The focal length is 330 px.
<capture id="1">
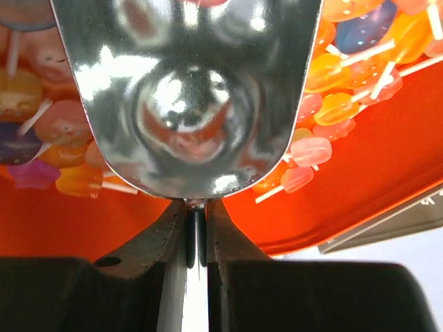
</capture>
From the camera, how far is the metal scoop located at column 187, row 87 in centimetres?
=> 8.5 cm
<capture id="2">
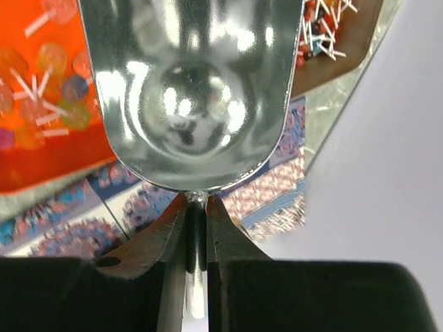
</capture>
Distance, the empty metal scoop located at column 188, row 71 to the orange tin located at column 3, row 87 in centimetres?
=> 20.6 cm
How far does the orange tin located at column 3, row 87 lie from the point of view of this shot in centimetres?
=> 23.4 cm
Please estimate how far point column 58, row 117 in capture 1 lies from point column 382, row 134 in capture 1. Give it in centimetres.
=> 16.5 cm
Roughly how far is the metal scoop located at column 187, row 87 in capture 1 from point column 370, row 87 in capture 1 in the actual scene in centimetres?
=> 11.2 cm
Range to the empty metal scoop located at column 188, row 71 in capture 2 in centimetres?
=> 9.7 cm
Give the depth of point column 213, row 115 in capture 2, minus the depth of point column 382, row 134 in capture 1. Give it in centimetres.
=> -8.2 cm
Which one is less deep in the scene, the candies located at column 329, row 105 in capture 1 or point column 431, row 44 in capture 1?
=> point column 431, row 44 in capture 1
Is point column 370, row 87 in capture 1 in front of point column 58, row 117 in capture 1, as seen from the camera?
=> no
